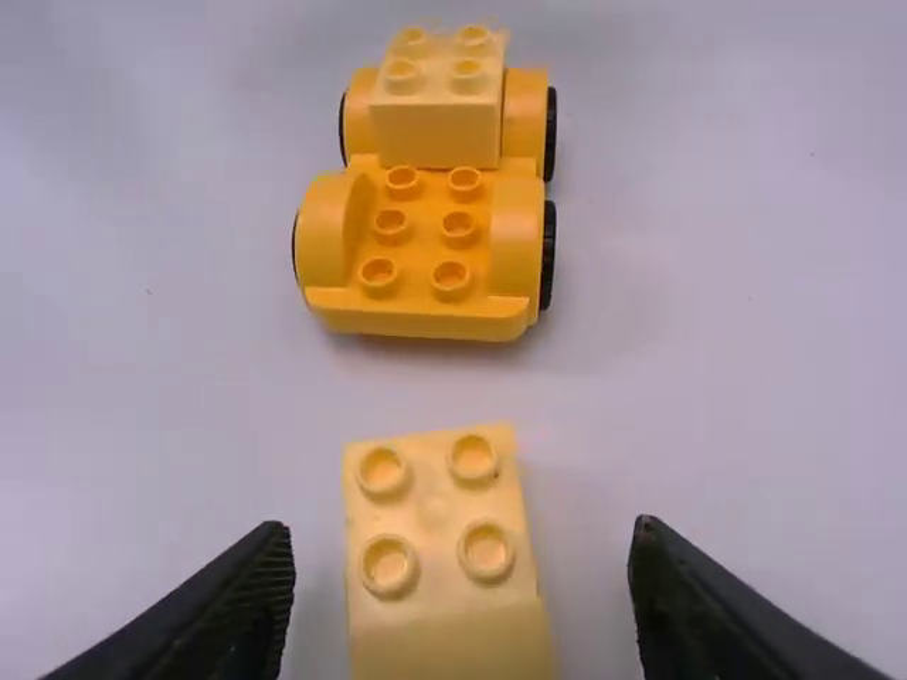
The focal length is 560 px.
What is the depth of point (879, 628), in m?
0.101
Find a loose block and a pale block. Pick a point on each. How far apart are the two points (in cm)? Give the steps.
Loose block: pixel (440, 509), depth ≈ 9.7 cm
Pale block: pixel (437, 119), depth ≈ 13.6 cm
Gap across the image ≈ 8.4 cm
Depth gap = 13.6 − 9.7 = 3.9 cm
Straight-line distance = √(gap across the image² + depth gap²) = √(8.4² + 3.9²) = 9.3 cm
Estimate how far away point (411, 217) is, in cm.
13.7
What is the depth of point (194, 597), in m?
0.067
